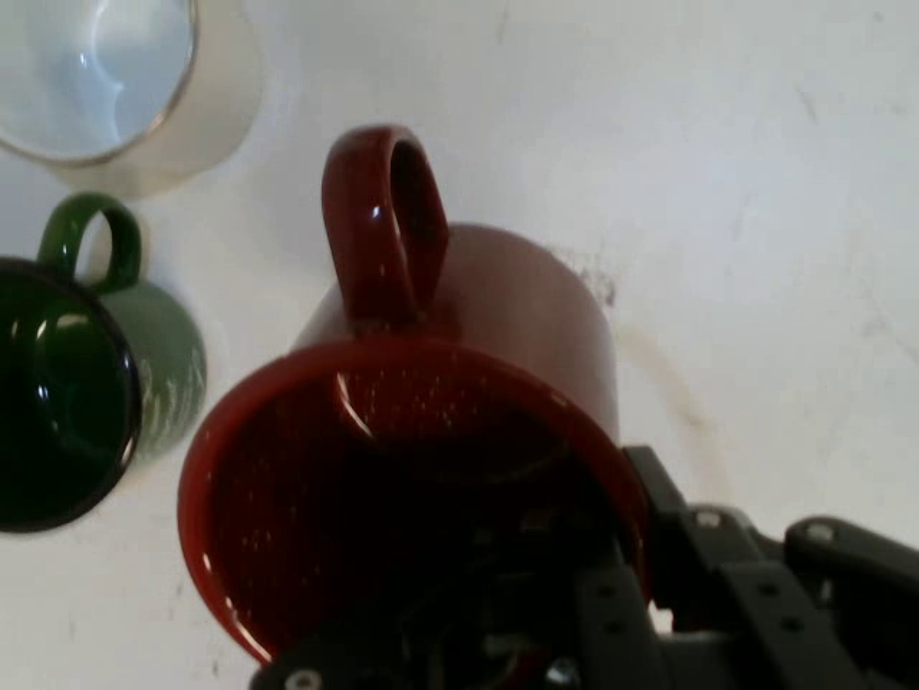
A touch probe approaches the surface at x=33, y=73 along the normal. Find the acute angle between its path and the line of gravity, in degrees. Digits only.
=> 88
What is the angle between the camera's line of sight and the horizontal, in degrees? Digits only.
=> 82
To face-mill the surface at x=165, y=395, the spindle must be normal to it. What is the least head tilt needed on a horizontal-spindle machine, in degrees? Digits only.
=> 6
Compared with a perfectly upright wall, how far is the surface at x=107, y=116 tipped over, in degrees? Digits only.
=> 77
